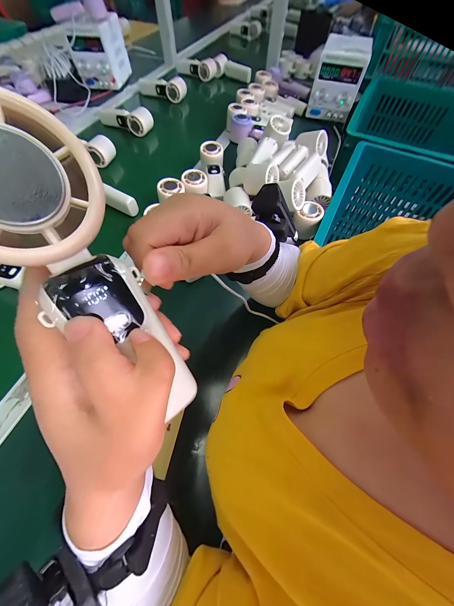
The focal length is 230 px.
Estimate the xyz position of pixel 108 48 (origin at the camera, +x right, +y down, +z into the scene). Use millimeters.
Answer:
(-411, -881, 781)

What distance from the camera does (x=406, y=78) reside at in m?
0.729

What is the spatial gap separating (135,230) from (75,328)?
0.062 m

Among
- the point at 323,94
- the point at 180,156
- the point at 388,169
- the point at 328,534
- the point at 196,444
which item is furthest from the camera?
the point at 180,156

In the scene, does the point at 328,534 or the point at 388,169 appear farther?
the point at 388,169

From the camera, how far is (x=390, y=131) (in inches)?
32.58

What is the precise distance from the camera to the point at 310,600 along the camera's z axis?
0.393ft

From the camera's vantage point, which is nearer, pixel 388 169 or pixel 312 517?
pixel 312 517

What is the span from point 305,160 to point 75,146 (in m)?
0.497

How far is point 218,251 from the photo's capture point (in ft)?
0.478

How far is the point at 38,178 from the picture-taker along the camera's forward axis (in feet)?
0.256

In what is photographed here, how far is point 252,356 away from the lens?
0.271 metres

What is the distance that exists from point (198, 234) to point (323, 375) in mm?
163

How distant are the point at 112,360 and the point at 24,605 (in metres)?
0.122

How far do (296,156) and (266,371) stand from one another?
45.2 cm

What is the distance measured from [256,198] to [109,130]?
2.581 feet

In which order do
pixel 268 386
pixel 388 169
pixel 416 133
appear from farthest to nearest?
pixel 416 133 → pixel 388 169 → pixel 268 386

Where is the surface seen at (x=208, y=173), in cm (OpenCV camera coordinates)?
(-4.2, -29.9, 52.1)

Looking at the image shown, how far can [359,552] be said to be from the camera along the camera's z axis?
122 mm

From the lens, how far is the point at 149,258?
0.410 feet

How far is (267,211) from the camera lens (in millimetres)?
237

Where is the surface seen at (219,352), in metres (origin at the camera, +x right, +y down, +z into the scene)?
(-0.015, 0.103, 0.475)

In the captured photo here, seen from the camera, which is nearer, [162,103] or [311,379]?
[311,379]
